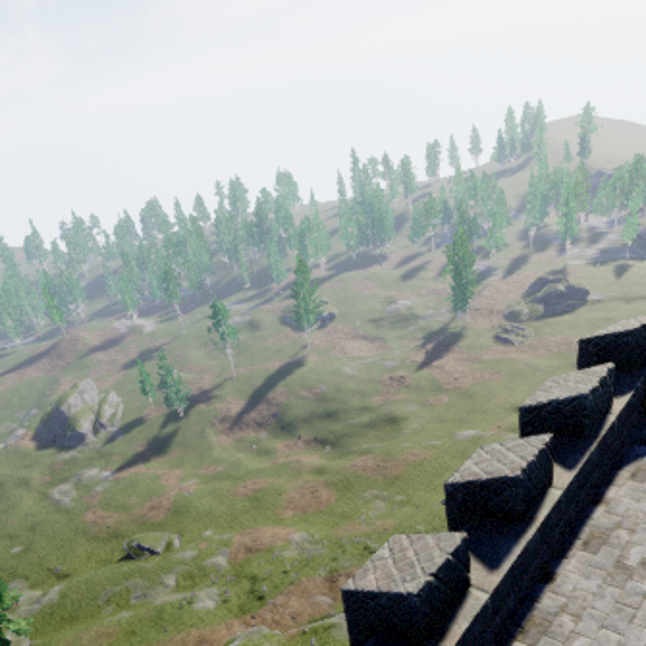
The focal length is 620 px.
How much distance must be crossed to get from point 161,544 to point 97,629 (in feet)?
40.3

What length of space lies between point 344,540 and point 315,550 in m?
2.54

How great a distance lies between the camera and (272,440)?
7800cm

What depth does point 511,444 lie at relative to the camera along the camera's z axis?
34.1ft

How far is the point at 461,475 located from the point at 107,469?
229 feet

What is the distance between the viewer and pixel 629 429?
13.1 meters

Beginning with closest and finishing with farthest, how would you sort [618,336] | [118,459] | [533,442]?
1. [533,442]
2. [618,336]
3. [118,459]

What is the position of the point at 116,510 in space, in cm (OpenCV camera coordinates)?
(-2230, 2044, 6215)

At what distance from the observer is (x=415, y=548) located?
824 centimetres

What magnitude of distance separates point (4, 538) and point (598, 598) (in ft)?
217

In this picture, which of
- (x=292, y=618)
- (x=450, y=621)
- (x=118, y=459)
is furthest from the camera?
(x=118, y=459)

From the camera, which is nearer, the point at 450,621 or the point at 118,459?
the point at 450,621

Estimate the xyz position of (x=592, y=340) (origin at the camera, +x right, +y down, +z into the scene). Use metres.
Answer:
(5.76, 0.56, 14.19)

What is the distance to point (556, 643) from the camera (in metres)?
8.50

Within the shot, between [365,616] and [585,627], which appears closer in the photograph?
[365,616]

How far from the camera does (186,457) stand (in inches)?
2921

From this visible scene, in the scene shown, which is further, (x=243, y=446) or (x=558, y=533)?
(x=243, y=446)

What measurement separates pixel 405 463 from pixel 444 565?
55555 mm

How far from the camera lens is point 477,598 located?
813cm

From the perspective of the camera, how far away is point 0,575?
2109 inches

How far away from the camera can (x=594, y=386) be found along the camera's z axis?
11.4 metres

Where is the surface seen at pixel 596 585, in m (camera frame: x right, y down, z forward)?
(4.15, 4.10, 9.45)

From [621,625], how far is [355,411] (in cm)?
7000
